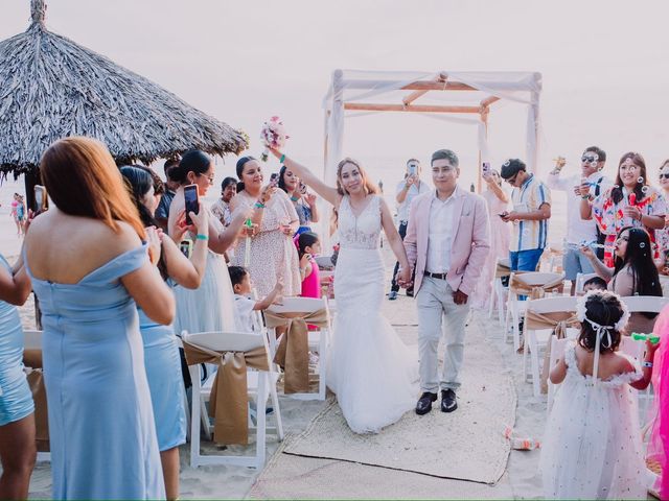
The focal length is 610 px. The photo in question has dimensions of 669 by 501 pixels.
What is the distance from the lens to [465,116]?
12438mm

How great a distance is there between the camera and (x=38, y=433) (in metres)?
4.05

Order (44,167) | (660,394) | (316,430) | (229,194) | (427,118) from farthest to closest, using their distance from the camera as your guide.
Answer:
(427,118) → (229,194) → (316,430) → (660,394) → (44,167)

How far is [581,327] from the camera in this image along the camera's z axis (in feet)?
11.5

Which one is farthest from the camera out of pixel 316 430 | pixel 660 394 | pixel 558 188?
pixel 558 188

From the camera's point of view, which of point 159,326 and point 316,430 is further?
point 316,430

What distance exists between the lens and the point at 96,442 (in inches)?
90.6

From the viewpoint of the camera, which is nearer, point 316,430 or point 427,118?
point 316,430

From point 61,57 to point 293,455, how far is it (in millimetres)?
6382

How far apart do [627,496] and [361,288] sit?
8.01 ft

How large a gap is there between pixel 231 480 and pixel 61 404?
1.87m

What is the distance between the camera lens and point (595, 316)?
3400 mm

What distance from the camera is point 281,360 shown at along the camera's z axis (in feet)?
17.8

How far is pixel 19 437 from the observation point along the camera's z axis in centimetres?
290

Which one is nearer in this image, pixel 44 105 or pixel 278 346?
pixel 278 346

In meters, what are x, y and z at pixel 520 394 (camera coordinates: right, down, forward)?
(1.69, 1.31, 5.52)

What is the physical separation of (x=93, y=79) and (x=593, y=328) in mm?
6964

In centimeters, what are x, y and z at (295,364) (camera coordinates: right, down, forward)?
(-34, 101, 534)

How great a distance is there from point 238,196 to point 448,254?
6.96ft

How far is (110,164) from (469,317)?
702 cm

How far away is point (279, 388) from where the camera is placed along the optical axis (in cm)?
568

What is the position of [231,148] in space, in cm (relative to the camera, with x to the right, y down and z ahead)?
(-151, -150, 891)

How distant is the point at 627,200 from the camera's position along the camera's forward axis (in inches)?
250
